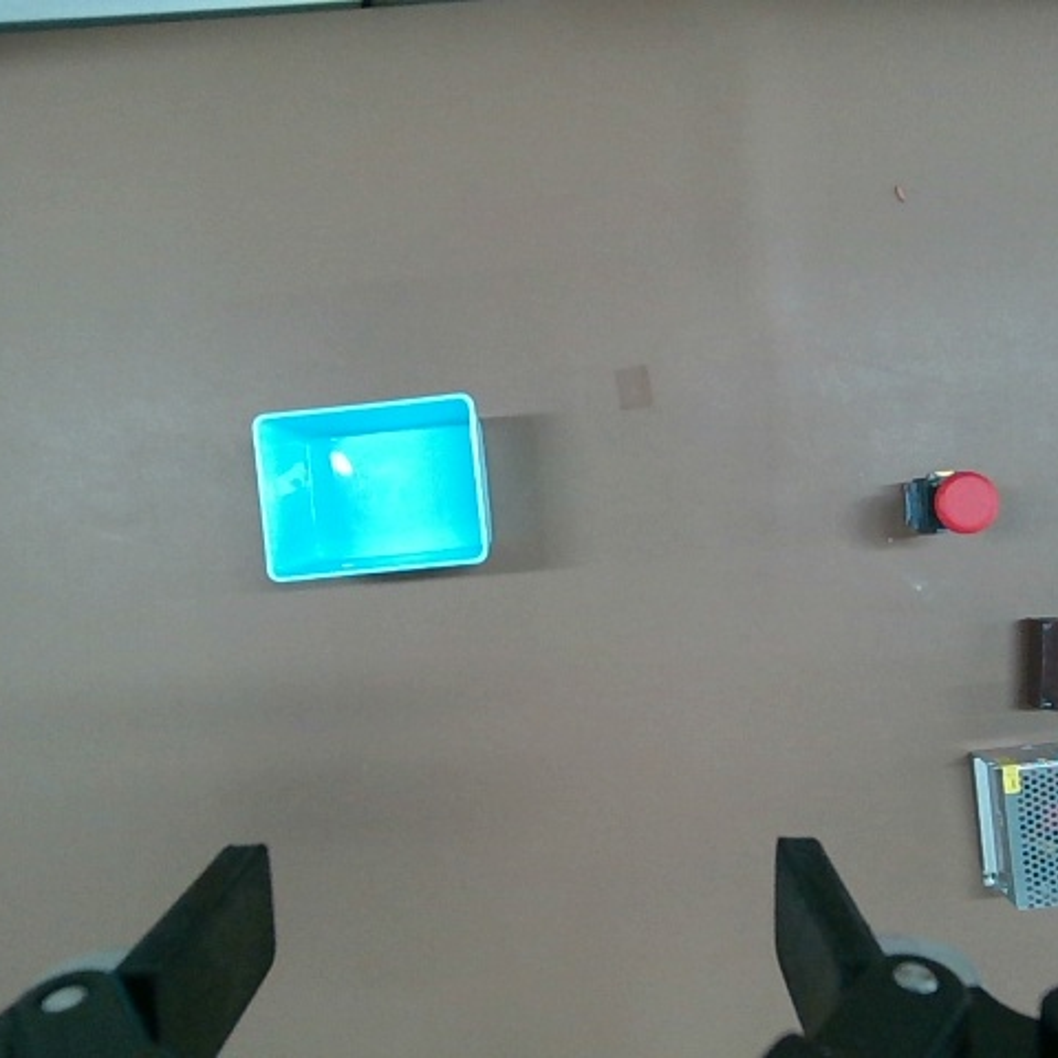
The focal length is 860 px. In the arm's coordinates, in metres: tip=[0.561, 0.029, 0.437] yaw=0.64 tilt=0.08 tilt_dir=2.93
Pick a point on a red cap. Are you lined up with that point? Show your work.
Red cap: pixel (964, 501)
Where the gripper would land: (601, 606)
Offset right in the picture ≈ 0.228 m
Offset up in the picture ≈ 0.070 m
Picture right, in the arm's axes = (cos(yaw), sin(yaw)) = (cos(0.64), sin(0.64)) = (0.802, 0.597)
Picture up, in the arm's axes = (-sin(yaw), cos(yaw)) = (-0.597, 0.802)
Move = offset right × picture right + offset up × picture up = 0.228 × (0.802, 0.597) + 0.070 × (-0.597, 0.802) = (0.141, 0.192) m
Goal = tip + move = (0.561, 0.029) + (0.141, 0.192) = (0.702, 0.221) m
Length of the move = √(0.141² + 0.192²) = 0.238 m
Lined up (within 0.02 m)? 0.238 ≥ 0.02, so no
